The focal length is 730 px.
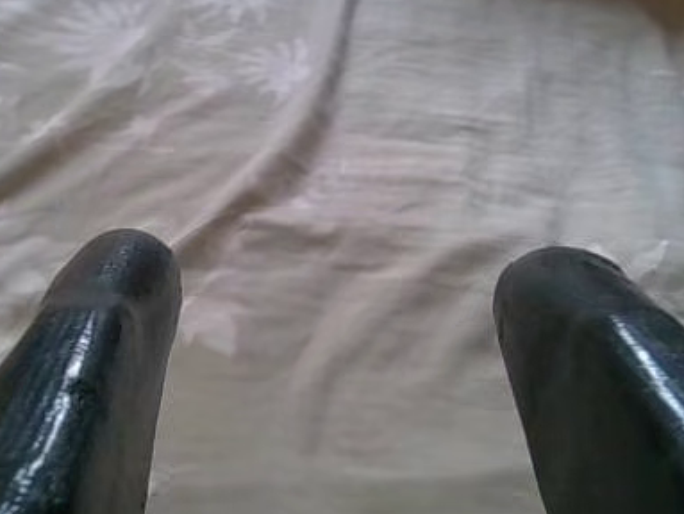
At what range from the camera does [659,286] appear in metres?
0.46

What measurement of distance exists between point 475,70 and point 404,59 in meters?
0.06

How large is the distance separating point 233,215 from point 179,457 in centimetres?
14.9

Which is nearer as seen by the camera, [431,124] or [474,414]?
[474,414]

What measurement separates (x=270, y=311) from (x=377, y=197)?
0.361ft

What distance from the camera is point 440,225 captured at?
0.46 meters

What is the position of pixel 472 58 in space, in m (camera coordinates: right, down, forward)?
(0.098, -0.152, 0.557)

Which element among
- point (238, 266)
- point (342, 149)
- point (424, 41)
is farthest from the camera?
point (424, 41)

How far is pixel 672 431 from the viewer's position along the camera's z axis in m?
0.07

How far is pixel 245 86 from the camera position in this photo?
1.621 ft

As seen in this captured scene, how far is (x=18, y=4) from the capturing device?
498 millimetres

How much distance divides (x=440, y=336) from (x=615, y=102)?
0.26 metres

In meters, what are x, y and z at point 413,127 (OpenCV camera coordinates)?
(0.048, -0.089, 0.503)

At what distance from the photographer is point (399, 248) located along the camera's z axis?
44.0cm

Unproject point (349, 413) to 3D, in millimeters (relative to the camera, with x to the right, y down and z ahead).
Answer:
(3, 80, 376)

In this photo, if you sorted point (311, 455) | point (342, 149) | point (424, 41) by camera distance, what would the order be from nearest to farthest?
point (311, 455), point (342, 149), point (424, 41)

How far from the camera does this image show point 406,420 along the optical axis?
0.38 metres

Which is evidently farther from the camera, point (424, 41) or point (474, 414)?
point (424, 41)

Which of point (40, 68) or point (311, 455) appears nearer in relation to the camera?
point (311, 455)

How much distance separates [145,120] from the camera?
0.46 metres

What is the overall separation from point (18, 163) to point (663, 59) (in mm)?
497

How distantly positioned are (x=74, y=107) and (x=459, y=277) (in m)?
0.27

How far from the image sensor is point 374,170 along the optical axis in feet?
1.55
